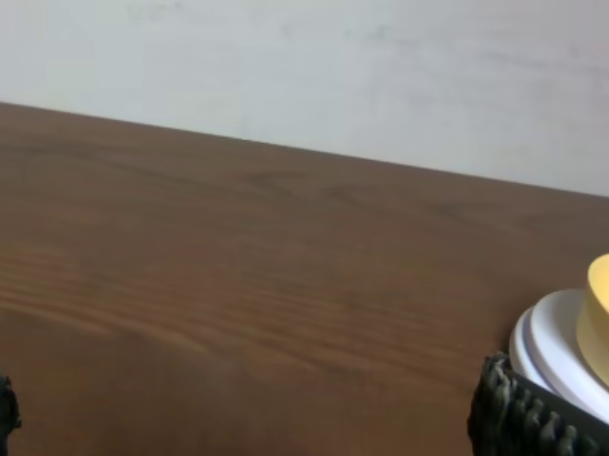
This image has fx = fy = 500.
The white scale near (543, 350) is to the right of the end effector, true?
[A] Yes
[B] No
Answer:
A
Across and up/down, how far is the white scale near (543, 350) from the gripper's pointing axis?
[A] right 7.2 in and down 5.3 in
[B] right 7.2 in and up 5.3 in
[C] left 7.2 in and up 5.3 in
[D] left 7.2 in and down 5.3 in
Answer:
A
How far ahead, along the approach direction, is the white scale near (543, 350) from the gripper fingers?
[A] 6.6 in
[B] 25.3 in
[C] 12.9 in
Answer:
A
